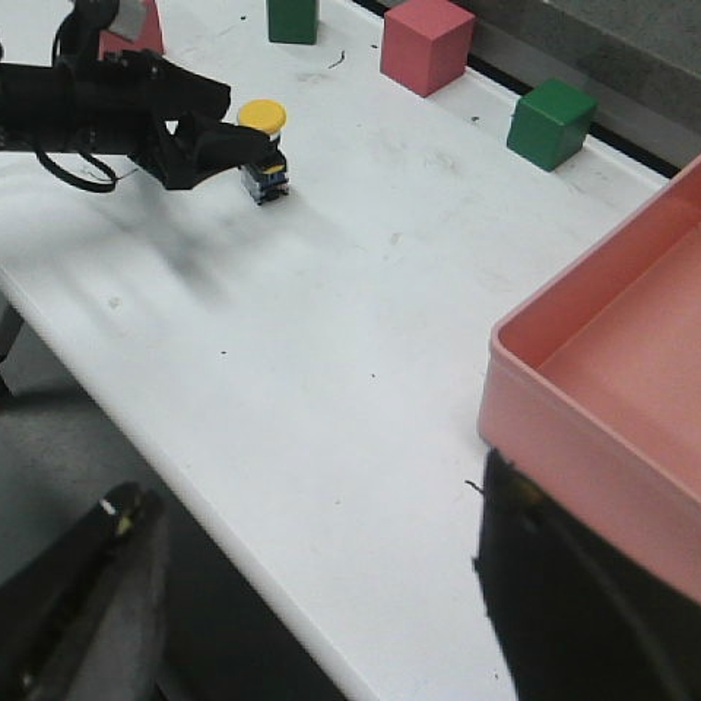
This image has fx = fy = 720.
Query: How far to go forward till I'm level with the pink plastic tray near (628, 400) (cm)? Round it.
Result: Still 34cm.
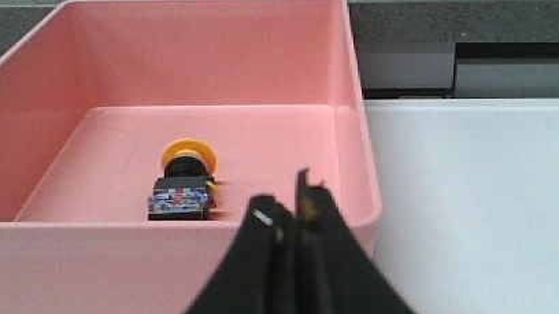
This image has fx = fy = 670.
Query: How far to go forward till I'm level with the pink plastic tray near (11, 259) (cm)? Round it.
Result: Still 14cm.
